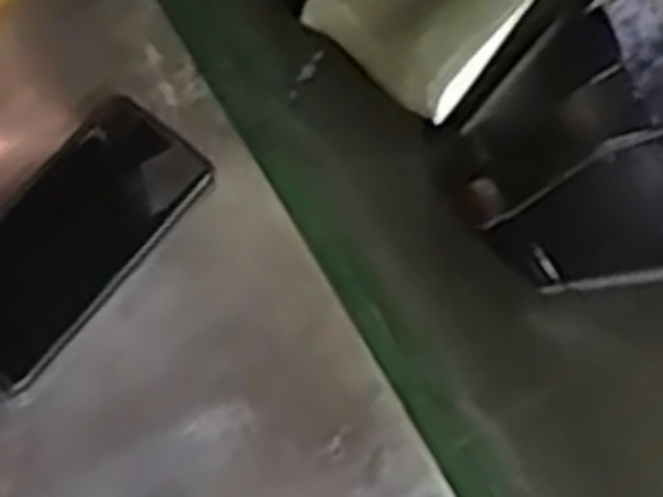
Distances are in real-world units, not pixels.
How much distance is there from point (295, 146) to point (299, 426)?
0.186 meters

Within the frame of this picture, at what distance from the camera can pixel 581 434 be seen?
0.718 meters

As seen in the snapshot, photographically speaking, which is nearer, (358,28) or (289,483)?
(289,483)

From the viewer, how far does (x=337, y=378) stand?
66.6cm

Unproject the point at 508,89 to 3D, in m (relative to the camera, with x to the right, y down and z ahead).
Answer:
(0.099, -0.090, 0.720)

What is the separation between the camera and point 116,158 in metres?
0.675

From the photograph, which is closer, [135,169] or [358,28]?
[135,169]

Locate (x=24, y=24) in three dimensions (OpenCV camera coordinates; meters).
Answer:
(-0.184, -0.134, 0.740)

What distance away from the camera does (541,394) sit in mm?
724

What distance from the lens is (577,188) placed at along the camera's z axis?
67.7 cm

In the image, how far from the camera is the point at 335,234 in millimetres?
754

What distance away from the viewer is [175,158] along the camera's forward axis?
68.1cm

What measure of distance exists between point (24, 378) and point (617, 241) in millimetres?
322

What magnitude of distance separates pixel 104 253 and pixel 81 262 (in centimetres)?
1.3

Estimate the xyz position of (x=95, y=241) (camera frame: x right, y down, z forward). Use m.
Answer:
(-0.127, -0.004, 0.673)

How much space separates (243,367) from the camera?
26.29 inches

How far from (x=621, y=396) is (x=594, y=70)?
18.8 cm

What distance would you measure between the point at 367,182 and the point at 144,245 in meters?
0.155

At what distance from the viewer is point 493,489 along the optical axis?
2.287ft

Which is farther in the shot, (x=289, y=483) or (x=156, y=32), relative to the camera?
(x=156, y=32)

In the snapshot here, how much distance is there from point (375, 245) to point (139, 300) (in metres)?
0.154
